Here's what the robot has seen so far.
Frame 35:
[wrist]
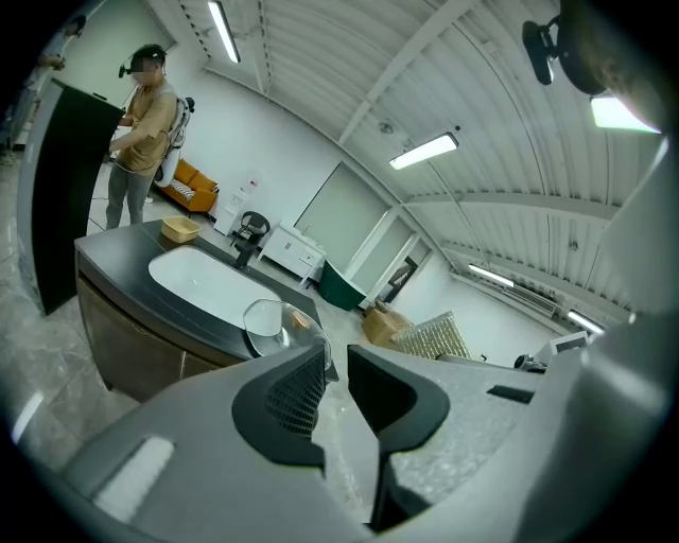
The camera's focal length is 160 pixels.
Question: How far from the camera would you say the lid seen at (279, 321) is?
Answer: 0.50 meters

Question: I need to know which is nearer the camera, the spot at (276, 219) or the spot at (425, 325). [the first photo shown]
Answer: the spot at (425, 325)

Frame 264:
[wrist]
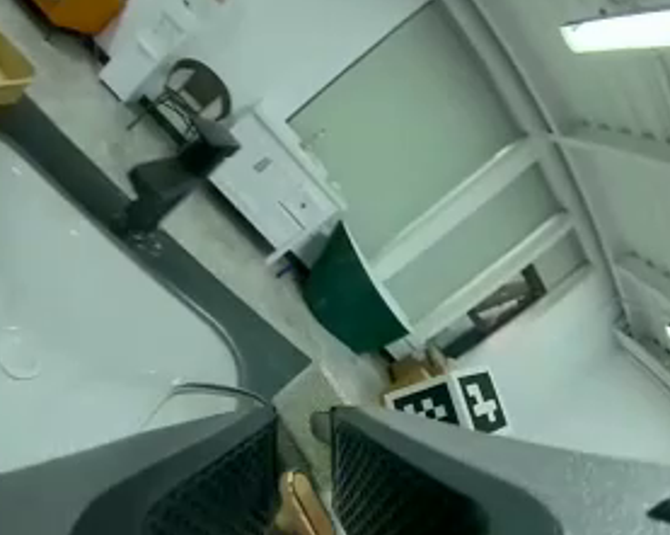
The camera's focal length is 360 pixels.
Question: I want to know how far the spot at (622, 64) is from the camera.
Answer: 1.95 meters

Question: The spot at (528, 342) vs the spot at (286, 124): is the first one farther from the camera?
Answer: yes

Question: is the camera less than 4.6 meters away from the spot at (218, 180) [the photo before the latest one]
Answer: yes

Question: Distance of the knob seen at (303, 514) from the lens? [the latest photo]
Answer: 0.28 meters

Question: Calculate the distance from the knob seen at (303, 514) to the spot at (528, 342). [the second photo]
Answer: 4.64 meters

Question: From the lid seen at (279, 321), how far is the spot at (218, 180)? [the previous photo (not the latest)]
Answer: 3.52 meters

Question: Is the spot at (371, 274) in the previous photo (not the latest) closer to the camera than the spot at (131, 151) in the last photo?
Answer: no

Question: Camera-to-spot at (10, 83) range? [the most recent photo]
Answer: 0.30 meters

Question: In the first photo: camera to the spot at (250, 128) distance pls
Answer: 2.34 meters

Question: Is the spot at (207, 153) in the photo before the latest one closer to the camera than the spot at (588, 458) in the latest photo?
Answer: no

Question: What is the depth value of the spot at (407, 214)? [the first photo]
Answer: 3.75 meters

